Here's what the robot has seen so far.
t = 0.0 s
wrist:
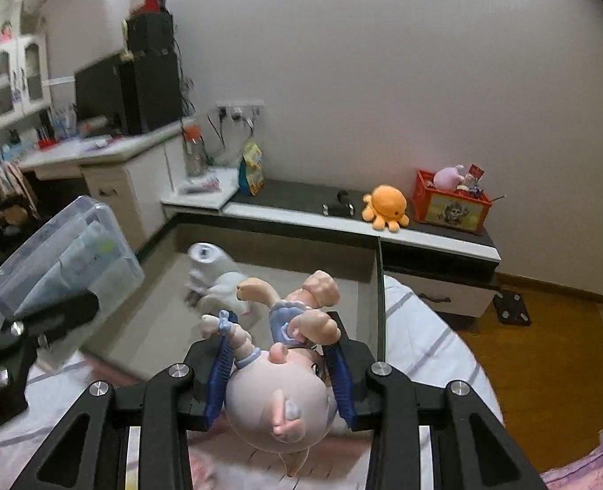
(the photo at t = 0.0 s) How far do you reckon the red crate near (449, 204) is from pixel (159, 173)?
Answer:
about 1.229 m
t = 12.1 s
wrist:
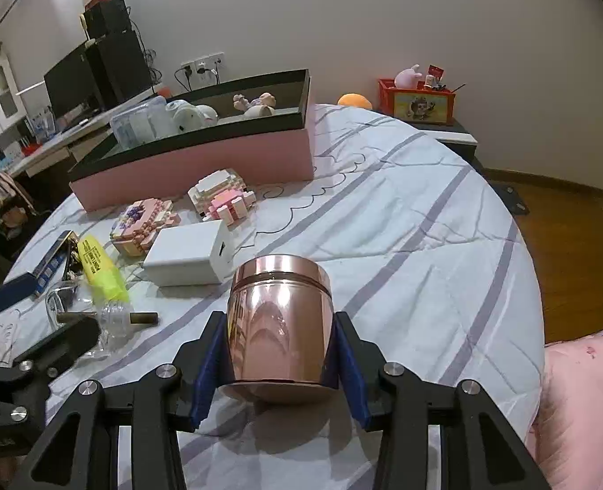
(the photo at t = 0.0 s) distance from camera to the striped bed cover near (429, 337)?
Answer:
about 0.268 m
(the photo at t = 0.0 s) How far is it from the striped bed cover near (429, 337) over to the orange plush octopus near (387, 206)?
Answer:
about 0.782 m
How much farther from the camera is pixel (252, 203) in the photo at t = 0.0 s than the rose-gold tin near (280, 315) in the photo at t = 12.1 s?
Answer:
1.046 m
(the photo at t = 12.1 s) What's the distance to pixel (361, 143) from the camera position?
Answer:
about 0.260 m
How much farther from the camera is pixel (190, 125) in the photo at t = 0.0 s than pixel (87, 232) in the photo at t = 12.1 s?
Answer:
0.954 m
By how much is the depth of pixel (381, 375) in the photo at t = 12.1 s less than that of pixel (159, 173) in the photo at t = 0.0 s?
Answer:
0.968 m
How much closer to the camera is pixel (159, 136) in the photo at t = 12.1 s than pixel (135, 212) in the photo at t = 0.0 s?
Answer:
0.736 m
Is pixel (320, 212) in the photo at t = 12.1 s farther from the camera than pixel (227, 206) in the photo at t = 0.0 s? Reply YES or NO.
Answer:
NO
